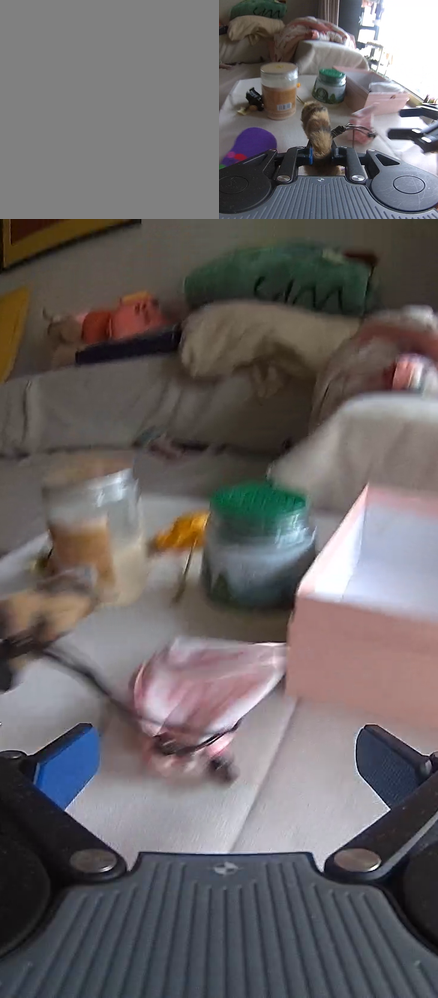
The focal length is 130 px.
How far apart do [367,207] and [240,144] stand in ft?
0.57

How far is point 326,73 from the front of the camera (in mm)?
287

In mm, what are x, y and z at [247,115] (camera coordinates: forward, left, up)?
(233, 176, -13)

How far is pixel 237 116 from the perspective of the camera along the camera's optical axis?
224 millimetres

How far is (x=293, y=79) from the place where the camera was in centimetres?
22.0

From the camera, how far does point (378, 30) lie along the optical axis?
2.22 meters

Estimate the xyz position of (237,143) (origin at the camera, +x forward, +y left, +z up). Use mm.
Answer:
(139, 128, -49)

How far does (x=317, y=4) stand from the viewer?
83.7 cm

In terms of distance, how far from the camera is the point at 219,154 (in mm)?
139

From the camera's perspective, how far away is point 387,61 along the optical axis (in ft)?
6.82

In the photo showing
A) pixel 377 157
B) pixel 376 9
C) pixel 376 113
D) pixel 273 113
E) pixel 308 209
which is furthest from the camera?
pixel 376 9

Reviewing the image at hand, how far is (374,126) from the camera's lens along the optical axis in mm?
282

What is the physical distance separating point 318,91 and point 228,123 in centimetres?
22.0

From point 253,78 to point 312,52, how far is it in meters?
0.23

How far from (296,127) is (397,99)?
0.29m

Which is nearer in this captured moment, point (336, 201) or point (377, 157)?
point (336, 201)

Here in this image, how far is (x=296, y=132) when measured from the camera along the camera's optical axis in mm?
227

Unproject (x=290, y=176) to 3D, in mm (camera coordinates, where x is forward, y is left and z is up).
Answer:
(60, 20, -37)

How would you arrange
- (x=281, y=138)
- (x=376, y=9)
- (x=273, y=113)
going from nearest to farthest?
1. (x=281, y=138)
2. (x=273, y=113)
3. (x=376, y=9)

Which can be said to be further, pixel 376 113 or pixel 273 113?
pixel 376 113

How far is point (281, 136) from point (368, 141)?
0.17m

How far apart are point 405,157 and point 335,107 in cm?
20.6

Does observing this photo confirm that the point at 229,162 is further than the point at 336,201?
Yes
